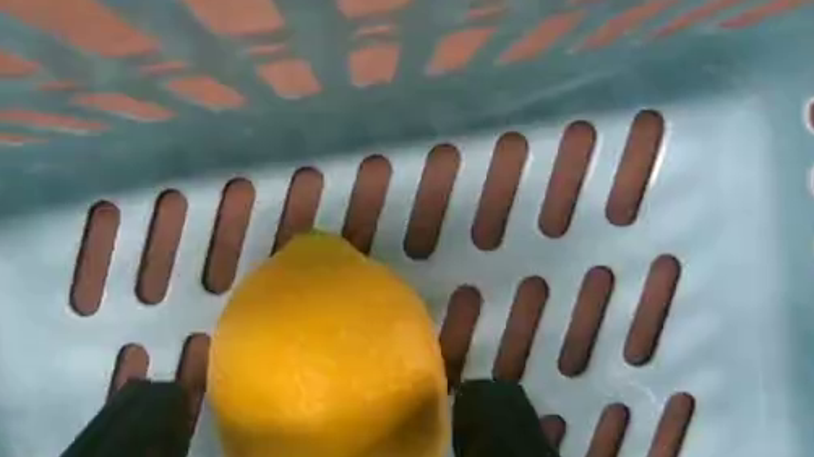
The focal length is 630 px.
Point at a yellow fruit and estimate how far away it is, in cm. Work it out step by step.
Location: (329, 391)
Edges: (216, 425), (445, 371)
Size in the image = sqrt((445 - 216)^2 + (425 - 371)^2) = 235 px
Real size ≈ 6.0 cm
Distance = focal length * real size / size in the image = 630 * 6.0 / 235 = 16.1 cm
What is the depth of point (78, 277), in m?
0.201
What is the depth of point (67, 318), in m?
0.202
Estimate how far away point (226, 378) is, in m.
0.156
